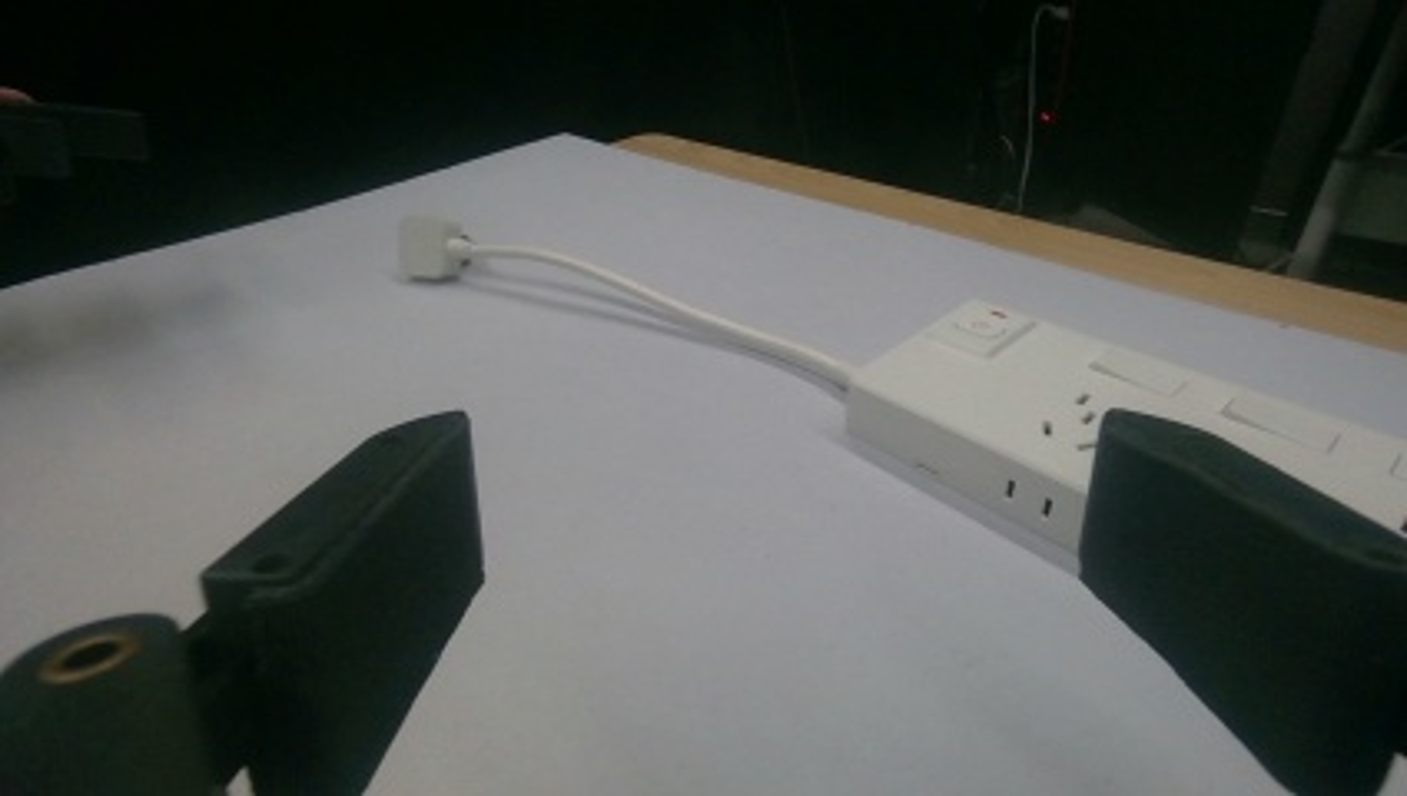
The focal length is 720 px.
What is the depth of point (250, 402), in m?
0.335
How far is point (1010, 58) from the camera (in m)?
1.669
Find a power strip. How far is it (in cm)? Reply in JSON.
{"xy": [983, 399], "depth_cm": 25.3}
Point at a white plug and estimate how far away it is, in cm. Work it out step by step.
Location: (433, 237)
Endpoints: (434, 217), (434, 280)
Size in pixels = 280 − 217 = 63 px
True size ≈ 3.7 cm
Distance = focal length × true size ÷ size in pixels = 720 × 3.7 ÷ 63 = 42.3 cm
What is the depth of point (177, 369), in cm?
37.0
